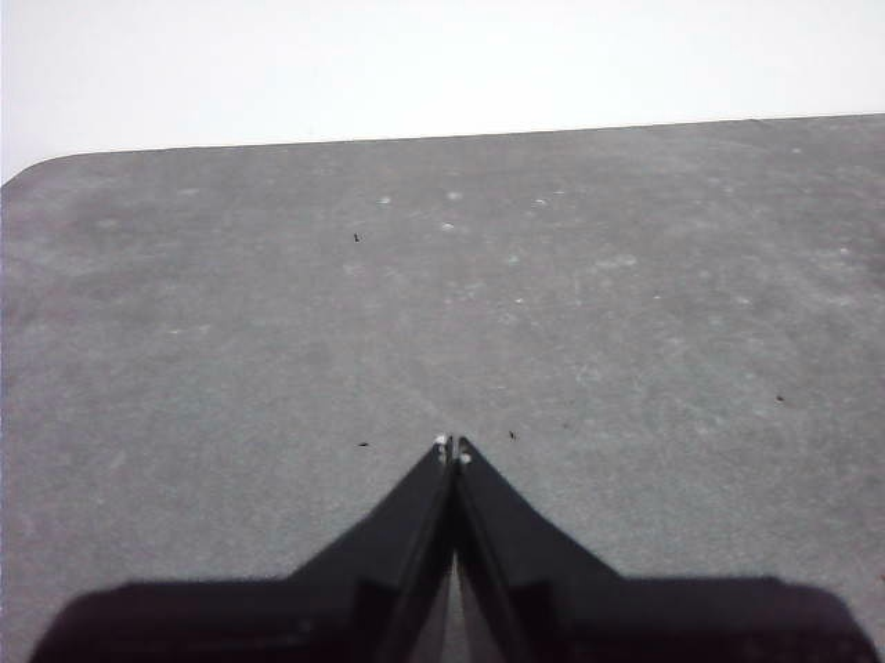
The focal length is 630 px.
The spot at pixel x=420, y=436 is 0.000 m above the table.
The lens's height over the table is 0.213 m.
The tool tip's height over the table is 0.118 m.
